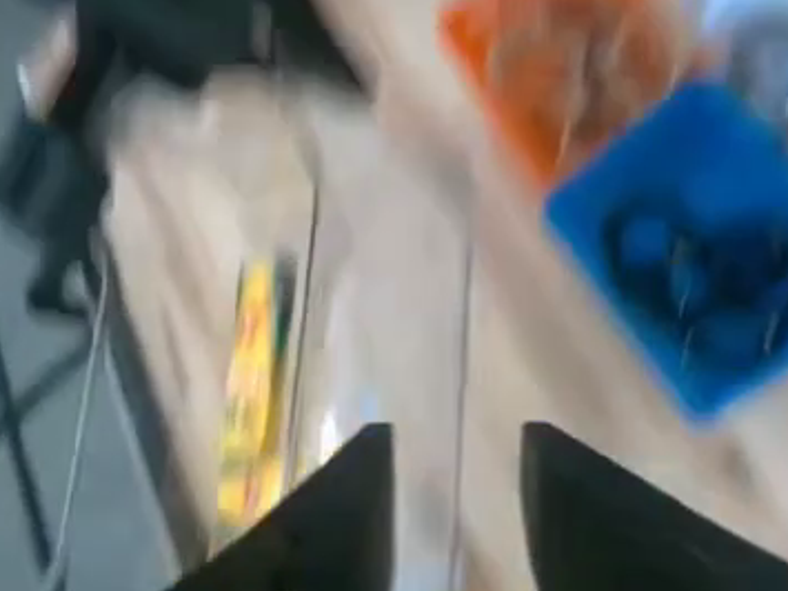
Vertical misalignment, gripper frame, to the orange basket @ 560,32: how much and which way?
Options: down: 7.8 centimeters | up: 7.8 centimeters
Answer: up: 7.8 centimeters
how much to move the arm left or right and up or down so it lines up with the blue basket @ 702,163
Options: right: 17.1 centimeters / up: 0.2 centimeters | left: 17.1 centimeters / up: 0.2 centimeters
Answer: right: 17.1 centimeters / up: 0.2 centimeters
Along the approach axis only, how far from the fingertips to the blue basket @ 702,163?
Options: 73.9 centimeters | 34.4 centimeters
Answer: 34.4 centimeters
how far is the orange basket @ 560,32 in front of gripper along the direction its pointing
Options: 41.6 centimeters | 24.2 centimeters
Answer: 41.6 centimeters
